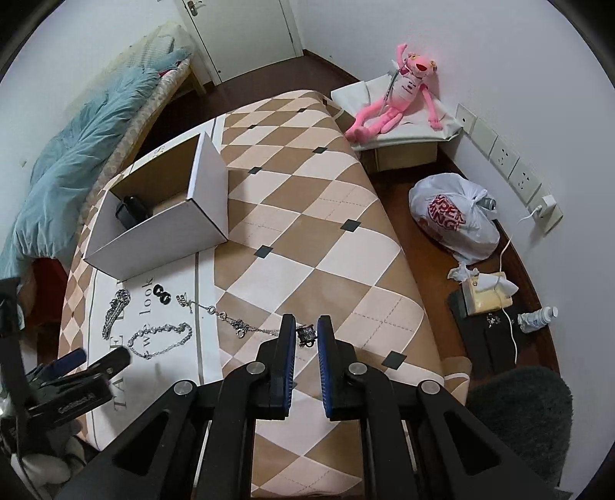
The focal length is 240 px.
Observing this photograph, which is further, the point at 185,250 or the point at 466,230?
the point at 466,230

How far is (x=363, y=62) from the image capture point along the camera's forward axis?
2.890 feet

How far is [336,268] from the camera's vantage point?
0.647 ft

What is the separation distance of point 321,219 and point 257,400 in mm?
180

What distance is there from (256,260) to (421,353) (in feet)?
0.54

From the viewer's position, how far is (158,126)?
5.345ft

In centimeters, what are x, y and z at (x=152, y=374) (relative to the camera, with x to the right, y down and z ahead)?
(-15.7, 11.6, 18.7)

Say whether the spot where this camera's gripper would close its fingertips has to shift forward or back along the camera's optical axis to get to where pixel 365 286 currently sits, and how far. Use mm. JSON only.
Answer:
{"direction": "forward", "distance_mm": 55}

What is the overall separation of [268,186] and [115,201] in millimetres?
235

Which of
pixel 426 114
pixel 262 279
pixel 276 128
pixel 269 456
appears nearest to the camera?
pixel 269 456

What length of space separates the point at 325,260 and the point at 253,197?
11.6 centimetres

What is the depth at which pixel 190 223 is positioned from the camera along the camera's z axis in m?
0.20

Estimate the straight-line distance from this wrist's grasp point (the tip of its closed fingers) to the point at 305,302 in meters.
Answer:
0.06

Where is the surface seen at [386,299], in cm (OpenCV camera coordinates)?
(6.3, 3.0, 17.6)

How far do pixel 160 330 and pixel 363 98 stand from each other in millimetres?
955

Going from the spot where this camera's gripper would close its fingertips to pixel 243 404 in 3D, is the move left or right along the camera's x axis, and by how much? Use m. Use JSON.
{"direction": "left", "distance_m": 0.019}

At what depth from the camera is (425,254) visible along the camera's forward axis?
2.074 ft

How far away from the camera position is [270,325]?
0.616 ft

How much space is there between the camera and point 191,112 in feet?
5.09

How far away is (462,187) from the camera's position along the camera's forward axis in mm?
523

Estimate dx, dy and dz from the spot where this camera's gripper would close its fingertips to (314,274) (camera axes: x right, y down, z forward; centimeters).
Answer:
(0.7, -2.6, 7.0)

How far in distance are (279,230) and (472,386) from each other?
613 mm

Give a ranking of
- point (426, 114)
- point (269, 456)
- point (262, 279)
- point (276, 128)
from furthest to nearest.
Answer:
point (426, 114) → point (276, 128) → point (262, 279) → point (269, 456)

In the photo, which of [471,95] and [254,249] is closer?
[254,249]

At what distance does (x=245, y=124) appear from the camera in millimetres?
343

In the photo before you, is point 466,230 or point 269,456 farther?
point 466,230

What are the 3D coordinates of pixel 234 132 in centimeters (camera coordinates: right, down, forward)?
(-11.6, -21.2, 33.8)
